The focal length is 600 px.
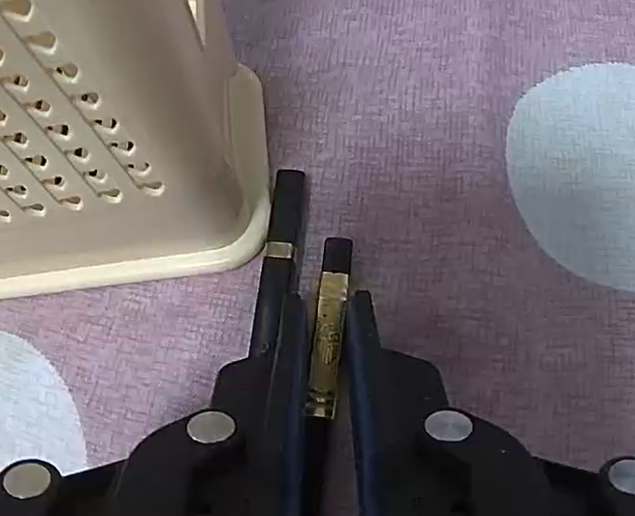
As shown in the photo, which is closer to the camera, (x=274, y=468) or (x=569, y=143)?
(x=274, y=468)

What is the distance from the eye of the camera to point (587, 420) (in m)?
0.115

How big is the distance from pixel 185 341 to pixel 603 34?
0.142m

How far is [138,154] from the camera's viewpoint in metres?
0.098

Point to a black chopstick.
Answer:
(333, 312)

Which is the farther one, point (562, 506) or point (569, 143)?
point (569, 143)

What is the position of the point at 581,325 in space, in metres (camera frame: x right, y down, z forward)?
(0.058, 0.016, 0.123)

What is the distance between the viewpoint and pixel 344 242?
136 millimetres

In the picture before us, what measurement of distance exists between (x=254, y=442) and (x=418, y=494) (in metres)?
0.023

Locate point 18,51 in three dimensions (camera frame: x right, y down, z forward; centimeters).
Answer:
(-4.1, -2.6, 7.0)

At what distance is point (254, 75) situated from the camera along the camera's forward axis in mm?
160

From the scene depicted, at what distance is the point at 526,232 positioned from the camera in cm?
13.3

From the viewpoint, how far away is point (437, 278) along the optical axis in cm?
13.3

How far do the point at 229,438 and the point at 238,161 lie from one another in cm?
7.7

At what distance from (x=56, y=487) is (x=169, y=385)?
0.208 ft

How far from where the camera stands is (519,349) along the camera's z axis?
12.4 centimetres

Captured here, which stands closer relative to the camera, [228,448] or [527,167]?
[228,448]

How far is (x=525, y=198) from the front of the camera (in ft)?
0.448
